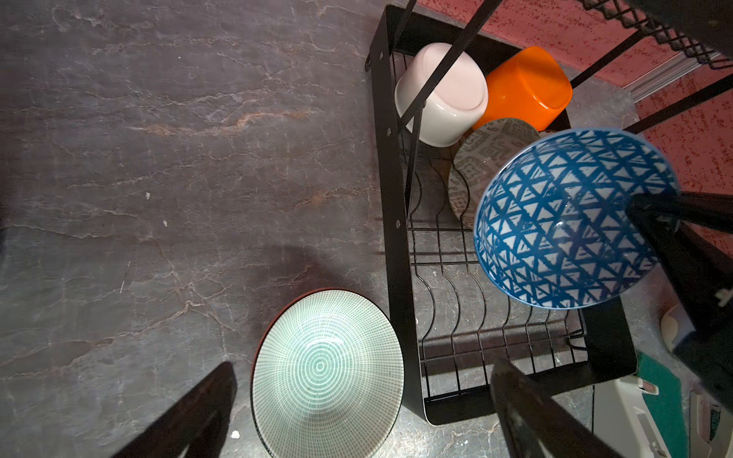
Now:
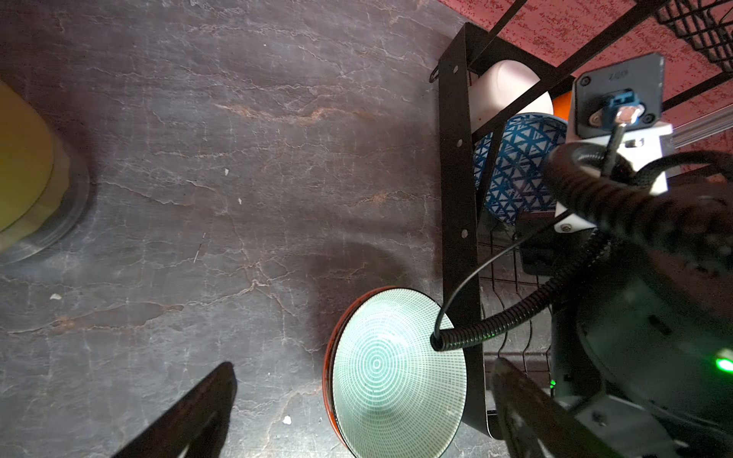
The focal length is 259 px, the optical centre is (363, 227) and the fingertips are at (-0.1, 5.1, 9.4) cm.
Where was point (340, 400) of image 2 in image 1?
[273, 410]
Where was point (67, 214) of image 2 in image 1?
out of view
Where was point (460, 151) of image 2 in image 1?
[389, 140]
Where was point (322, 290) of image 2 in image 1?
[262, 300]
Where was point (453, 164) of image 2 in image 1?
[385, 154]
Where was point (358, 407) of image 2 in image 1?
[299, 413]
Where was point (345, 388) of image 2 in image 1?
[283, 396]
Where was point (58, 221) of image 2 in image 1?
out of view
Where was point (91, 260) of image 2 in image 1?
[4, 308]
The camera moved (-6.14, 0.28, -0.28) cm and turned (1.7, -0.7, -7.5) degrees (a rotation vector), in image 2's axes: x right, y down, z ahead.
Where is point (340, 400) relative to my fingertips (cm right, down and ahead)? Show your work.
In image 1: (273, 410)
Lens distortion: small
With the camera's turn undone = (273, 410) rotated by (-1.7, 0.7, 7.5) degrees = (251, 407)
Shift in x = 251 - 340 = -89 px
Pixels from centre = 251 - 363 = -112 px
Depth = (focal length * move right - pixels from centre * move ahead) / shift = (259 * (-6.14) - (-112) * (-0.28)) / (-89) = (-1590.26 - 31.36) / (-89) = -1621.62 / (-89) = 18.2 cm
Right of the camera ≈ -1.7 cm
Down from the camera ≈ 11.4 cm
From the fingertips = (right, down, depth) - fingertips = (-1.7, 11.4, 18.2) - (-0.1, 5.1, 9.4) = (-1.6, 6.3, 8.8) cm
Between the fingers? no
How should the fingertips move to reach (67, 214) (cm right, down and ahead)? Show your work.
In image 1: out of view, so can't triangulate
Depth by eye ≈ 18.8 cm
Right of the camera = (x - centre x) * depth / focal length = (67 - 363) * 18.8 / 259 = -21.5 cm
Down from the camera = (y - centre y) * depth / focal length = (214 - 227) * 18.8 / 259 = -0.9 cm
From the fingertips = (right, down, depth) - fingertips = (-21.5, -0.9, 18.8) - (-0.1, 5.1, 9.4) = (-21.4, -6.0, 9.4) cm
Between the fingers? no
